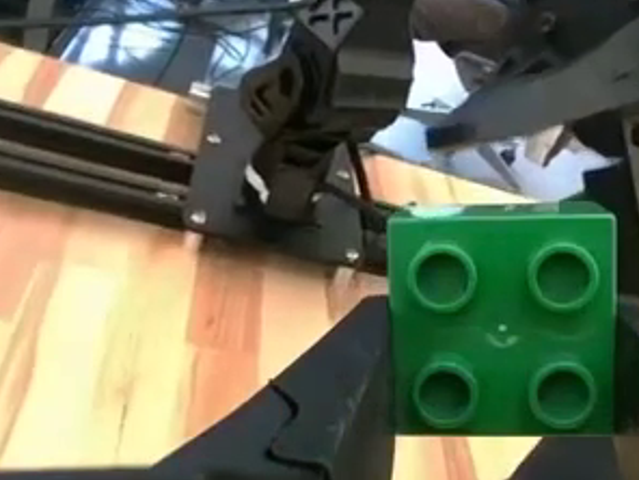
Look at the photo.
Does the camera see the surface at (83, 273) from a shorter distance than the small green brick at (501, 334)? No.
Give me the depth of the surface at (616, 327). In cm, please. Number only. 9.1
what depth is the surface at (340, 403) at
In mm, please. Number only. 72
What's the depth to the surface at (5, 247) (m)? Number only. 0.440
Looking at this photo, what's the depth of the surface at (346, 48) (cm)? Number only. 40.7
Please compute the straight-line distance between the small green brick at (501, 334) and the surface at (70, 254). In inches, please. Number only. 15.6
